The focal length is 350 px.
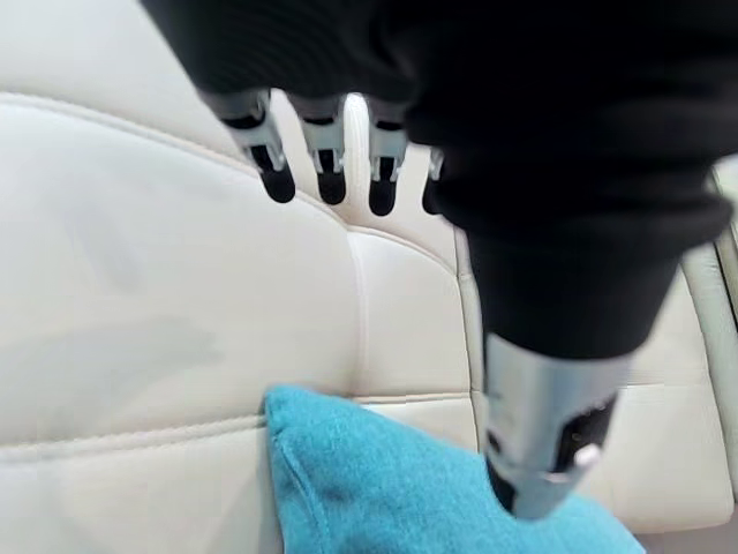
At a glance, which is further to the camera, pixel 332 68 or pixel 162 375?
pixel 162 375

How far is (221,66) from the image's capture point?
6.6 centimetres

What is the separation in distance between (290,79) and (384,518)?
8.41 inches

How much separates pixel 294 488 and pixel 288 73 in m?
0.224

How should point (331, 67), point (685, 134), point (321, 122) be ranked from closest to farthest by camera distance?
point (685, 134) → point (331, 67) → point (321, 122)

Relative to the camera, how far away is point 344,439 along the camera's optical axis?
0.221 metres

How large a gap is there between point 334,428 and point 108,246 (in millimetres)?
161

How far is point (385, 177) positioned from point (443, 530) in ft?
0.623

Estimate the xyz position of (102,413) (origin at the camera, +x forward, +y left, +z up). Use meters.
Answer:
(0.151, 0.119, -0.054)

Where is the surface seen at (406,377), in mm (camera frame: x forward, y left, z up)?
(410, -33, -106)

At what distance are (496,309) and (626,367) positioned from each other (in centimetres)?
2.2

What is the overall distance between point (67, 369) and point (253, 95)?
14.1 cm

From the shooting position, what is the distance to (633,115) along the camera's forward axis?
4.1cm

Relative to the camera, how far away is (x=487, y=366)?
2.79 inches

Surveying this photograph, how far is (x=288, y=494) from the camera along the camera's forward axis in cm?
21.2

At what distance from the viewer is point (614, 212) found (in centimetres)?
4.4

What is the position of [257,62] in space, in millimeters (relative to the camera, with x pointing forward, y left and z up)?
(65, 22, 42)

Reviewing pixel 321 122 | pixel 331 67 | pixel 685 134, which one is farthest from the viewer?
pixel 321 122

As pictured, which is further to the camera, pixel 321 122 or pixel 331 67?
pixel 321 122

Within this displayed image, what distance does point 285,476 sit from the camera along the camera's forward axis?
21.8 cm

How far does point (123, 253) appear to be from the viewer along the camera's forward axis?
0.172 metres

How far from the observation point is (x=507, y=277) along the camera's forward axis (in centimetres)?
5.7

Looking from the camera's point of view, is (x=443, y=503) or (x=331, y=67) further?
(x=443, y=503)
